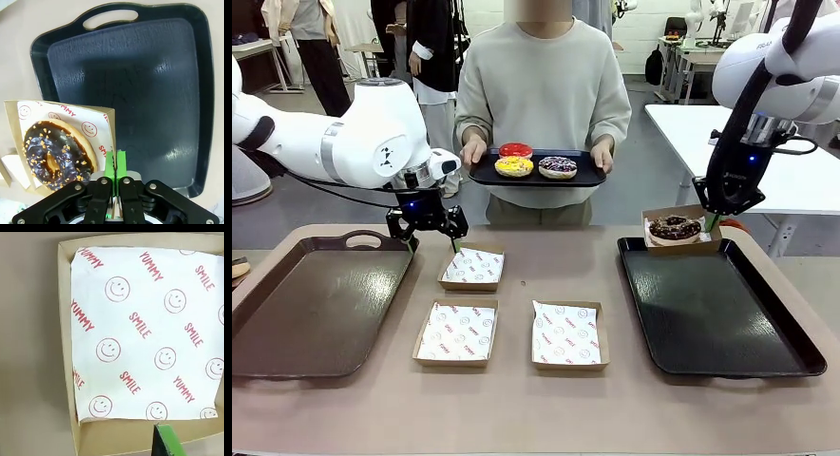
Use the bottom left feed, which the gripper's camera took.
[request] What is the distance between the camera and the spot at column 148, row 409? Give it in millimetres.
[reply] 245 mm
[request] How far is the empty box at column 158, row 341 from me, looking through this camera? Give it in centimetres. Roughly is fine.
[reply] 23 cm
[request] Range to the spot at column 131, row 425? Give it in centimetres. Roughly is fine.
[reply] 24 cm
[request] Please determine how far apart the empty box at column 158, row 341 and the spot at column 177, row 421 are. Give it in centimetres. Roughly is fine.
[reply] 7 cm
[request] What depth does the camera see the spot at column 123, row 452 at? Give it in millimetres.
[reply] 224 mm
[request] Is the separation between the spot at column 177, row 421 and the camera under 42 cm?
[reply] Yes
